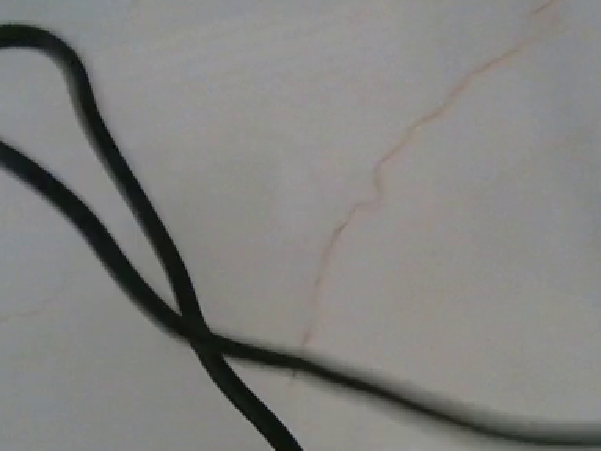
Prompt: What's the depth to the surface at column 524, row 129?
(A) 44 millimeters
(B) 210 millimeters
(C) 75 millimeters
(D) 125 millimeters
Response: B

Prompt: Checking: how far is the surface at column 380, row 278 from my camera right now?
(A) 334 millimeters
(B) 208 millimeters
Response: B

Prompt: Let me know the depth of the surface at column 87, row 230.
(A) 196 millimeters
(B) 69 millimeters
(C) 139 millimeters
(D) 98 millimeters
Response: A

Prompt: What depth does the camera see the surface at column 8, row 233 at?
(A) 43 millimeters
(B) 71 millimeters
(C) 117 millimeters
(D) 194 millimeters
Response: D

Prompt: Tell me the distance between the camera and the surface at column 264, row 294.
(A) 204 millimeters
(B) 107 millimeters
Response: A

